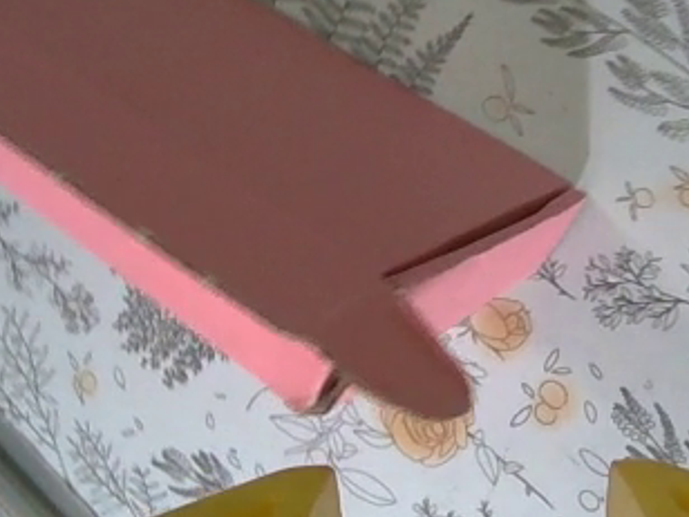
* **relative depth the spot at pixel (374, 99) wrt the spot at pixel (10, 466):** -12 centimeters
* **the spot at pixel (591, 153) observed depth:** 25 centimeters
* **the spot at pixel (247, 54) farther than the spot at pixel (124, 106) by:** 6 centimeters
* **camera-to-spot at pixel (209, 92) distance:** 19 centimeters
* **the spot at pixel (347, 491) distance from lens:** 29 centimeters
